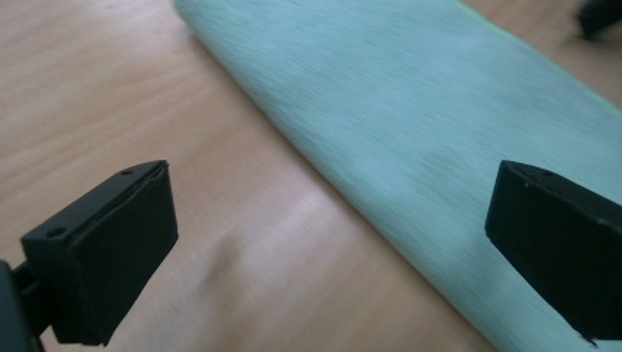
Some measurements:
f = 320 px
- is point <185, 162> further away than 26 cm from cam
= No.
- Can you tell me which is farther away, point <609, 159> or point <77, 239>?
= point <609, 159>
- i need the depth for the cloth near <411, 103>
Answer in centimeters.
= 14.6
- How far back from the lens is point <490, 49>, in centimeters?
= 16.0
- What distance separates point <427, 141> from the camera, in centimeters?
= 13.8
